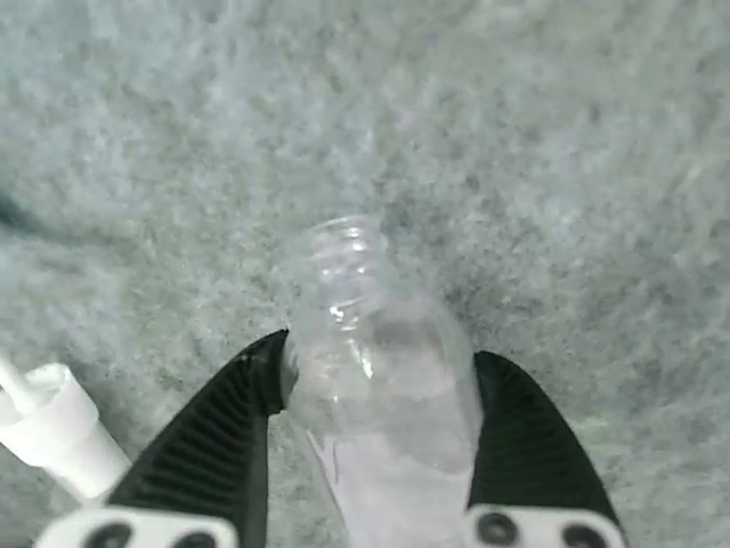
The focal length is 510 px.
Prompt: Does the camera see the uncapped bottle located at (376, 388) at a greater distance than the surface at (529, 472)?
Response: yep

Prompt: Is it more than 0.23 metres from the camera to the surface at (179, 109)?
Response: nope

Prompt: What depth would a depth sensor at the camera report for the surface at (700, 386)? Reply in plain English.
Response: Depth: 0.14 metres.

